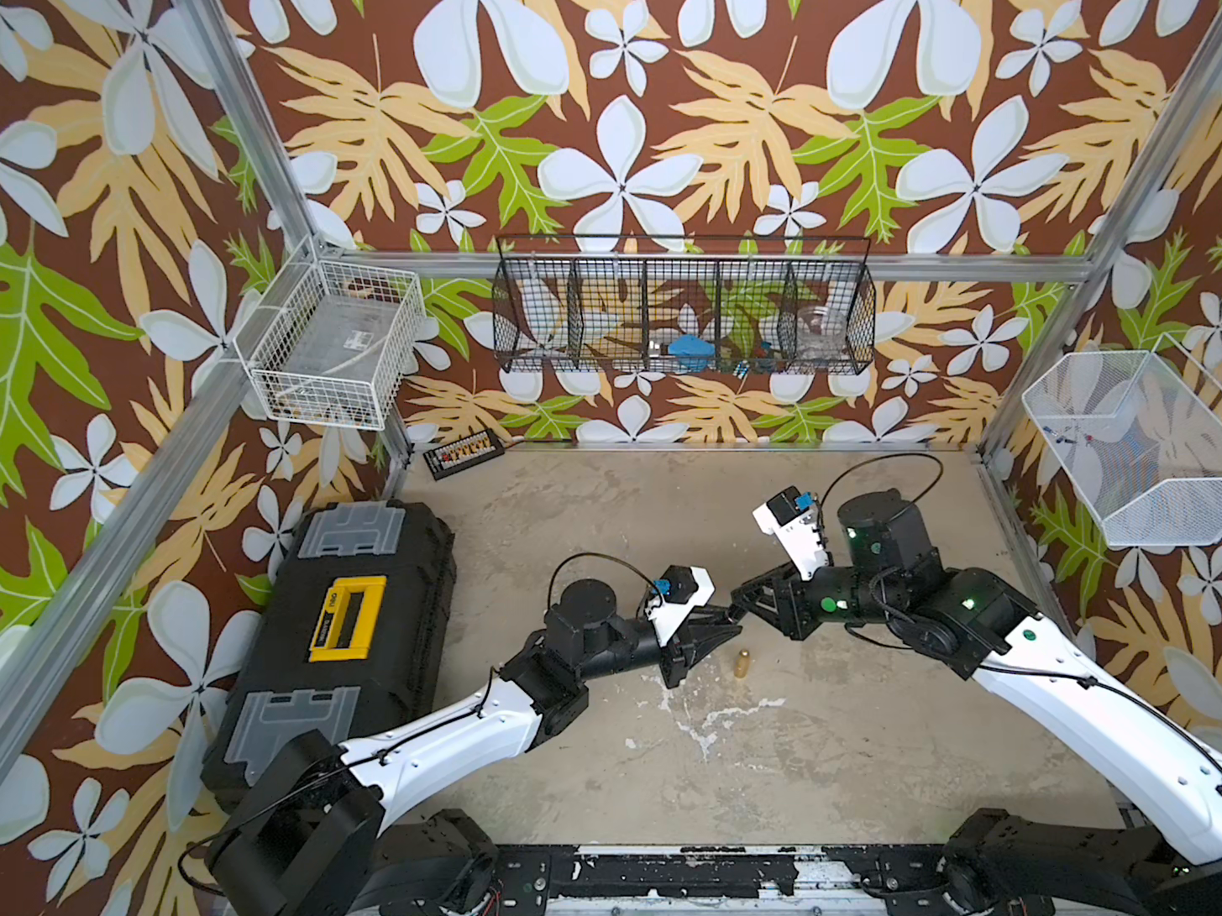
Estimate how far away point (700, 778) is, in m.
0.839
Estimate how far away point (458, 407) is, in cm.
119.4
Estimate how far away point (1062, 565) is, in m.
1.052
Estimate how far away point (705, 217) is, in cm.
90.6
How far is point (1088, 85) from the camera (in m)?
0.778
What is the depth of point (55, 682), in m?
0.510
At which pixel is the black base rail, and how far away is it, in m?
(900, 881), 0.757 m
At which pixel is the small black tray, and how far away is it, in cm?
(458, 453), 119.2 cm
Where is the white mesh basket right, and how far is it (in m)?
(1163, 456), 0.825 m
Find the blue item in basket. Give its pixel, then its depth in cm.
(694, 353), 95.6 cm
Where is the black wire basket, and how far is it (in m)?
(604, 305), 1.027 m
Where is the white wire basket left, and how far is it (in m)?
(333, 348), 0.869 m
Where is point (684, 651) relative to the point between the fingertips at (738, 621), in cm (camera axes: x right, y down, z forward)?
-6.7, 2.0, -6.6
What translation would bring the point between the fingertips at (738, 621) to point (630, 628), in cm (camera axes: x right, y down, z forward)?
-12.5, -0.2, -5.2
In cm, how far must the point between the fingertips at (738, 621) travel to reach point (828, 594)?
15.1
